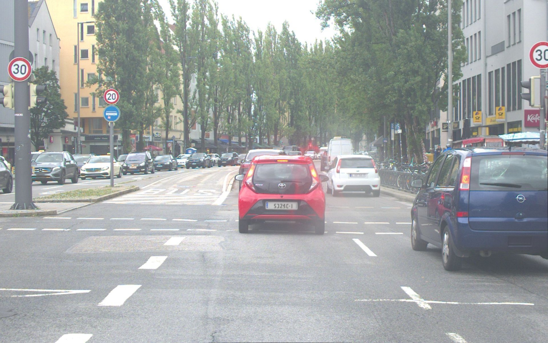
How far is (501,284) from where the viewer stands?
1142 centimetres

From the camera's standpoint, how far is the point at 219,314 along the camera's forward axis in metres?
9.12

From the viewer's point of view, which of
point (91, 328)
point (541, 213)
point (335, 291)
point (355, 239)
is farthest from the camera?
point (355, 239)

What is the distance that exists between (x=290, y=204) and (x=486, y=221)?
635cm

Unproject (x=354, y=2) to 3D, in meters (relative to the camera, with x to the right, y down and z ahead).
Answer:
(5.56, -11.06, 65.89)

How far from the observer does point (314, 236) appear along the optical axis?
57.8 ft

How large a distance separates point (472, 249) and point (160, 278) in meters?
3.75

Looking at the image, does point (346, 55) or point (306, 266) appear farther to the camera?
point (346, 55)

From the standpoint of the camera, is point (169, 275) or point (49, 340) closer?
point (49, 340)

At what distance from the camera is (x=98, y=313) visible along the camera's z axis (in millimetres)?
8995

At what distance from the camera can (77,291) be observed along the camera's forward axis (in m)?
10.6

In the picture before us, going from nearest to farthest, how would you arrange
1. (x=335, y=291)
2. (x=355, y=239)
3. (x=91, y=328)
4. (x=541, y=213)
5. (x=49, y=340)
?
(x=49, y=340)
(x=91, y=328)
(x=335, y=291)
(x=541, y=213)
(x=355, y=239)

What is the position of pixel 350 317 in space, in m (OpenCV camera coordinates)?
(0.73, 1.38, 9.10)

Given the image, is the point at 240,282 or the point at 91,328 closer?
the point at 91,328

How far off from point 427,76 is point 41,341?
55011mm

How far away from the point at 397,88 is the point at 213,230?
153 ft

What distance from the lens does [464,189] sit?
1213cm

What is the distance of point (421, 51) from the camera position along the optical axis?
61.4m

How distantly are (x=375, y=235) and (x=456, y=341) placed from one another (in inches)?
385

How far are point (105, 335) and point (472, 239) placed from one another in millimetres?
5356

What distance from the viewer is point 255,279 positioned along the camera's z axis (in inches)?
458

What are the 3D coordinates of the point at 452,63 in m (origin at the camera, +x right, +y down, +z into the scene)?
(12.16, -6.97, 65.98)

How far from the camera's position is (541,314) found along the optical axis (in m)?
9.21
